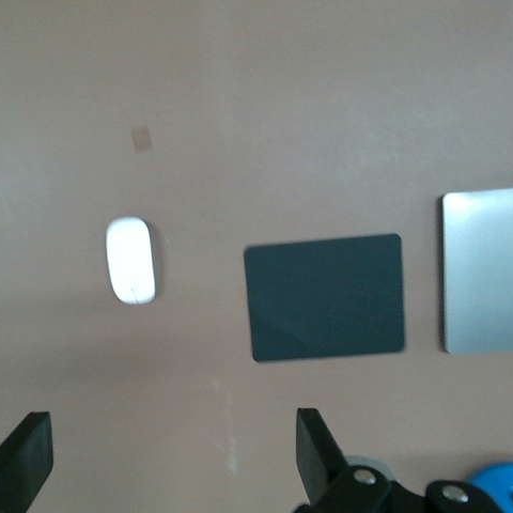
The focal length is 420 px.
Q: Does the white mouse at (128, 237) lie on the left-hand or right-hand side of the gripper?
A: left
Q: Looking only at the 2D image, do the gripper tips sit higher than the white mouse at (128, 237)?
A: no
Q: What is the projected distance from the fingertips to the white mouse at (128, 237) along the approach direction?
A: roughly 39.8 cm
